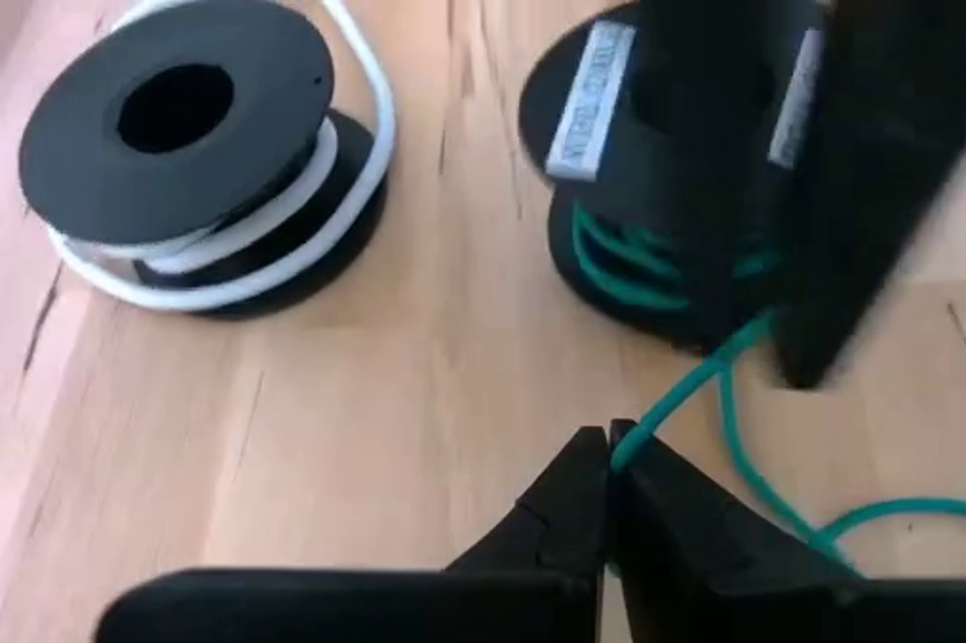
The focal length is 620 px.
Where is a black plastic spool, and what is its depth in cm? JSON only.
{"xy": [172, 130], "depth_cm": 13.6}
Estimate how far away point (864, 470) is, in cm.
11.7
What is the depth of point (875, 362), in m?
0.126
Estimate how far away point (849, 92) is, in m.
0.045
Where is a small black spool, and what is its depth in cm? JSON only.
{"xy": [628, 198], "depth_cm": 10.2}
